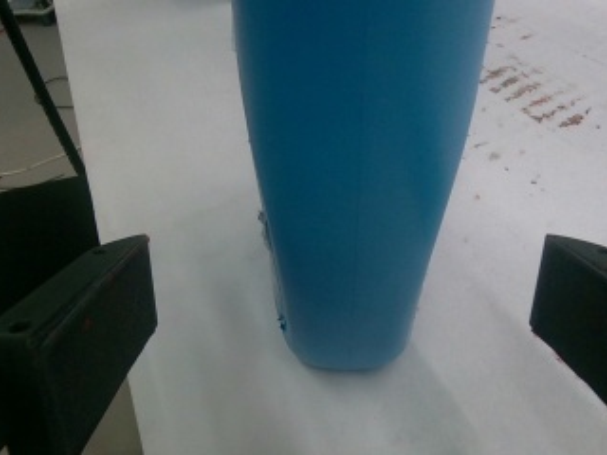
The picture puts pixel column 141, row 311 at a depth of eighty-nine millimetres.
Taking depth into account, pixel column 141, row 311 and pixel column 173, row 145 are two hundred twelve millimetres apart.
Pixel column 387, row 402 is at a depth of one hundred fifty-four millimetres.
How much farther pixel column 215, row 308 is than pixel column 588, row 294 from the camera: one hundred ten millimetres.
Seen from the camera, pixel column 213, row 90 lies further off than pixel column 46, row 309 by about two hundred sixty millimetres.
Pixel column 173, row 145 has a depth from the camera of two hundred eighty-one millimetres.
